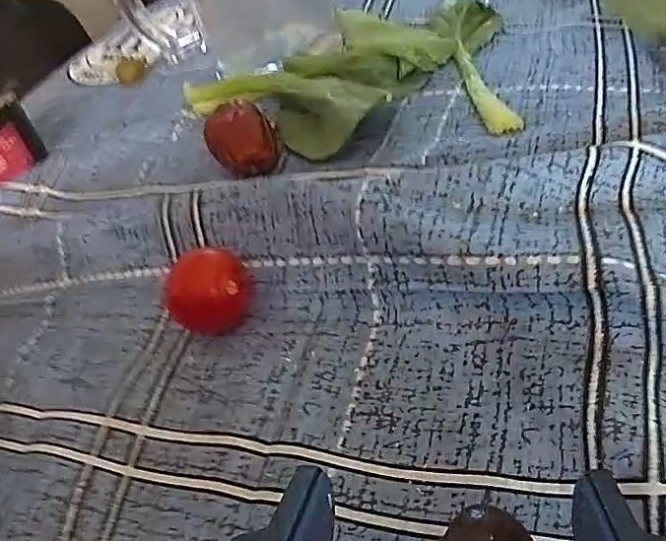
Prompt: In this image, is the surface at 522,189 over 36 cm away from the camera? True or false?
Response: False

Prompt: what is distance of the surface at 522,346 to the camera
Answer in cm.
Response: 15.7 cm

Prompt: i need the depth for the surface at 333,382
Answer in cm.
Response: 17.4 cm

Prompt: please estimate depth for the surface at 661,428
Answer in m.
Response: 0.126 m

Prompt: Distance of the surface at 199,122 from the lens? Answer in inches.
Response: 12.6 in

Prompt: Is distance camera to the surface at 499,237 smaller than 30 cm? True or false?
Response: True

